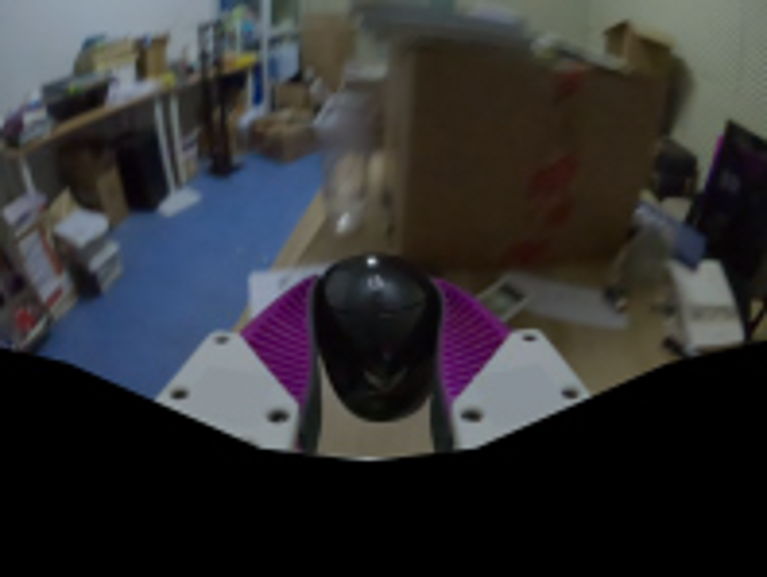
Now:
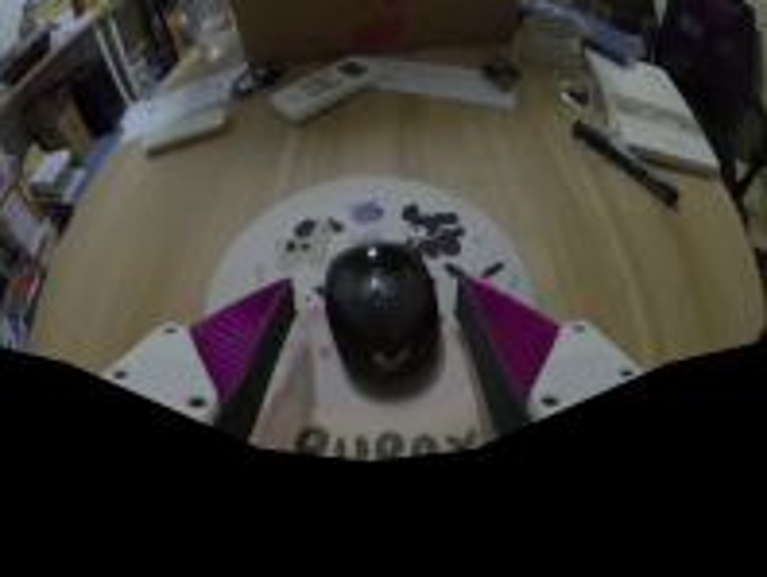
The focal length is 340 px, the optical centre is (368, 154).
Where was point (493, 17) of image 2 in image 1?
[613, 237]
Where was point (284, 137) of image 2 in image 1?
hidden
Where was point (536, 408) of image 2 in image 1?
on the gripper
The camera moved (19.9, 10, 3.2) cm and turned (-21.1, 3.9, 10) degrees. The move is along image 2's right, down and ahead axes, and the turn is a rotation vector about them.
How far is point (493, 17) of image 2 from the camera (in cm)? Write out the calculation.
In image 1: (613, 237)
Lens distortion: too large to triangulate
Depth ≈ 45.6 cm
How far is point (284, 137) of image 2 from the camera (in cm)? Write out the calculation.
In image 1: hidden, so can't triangulate
Depth ≈ 35.5 cm
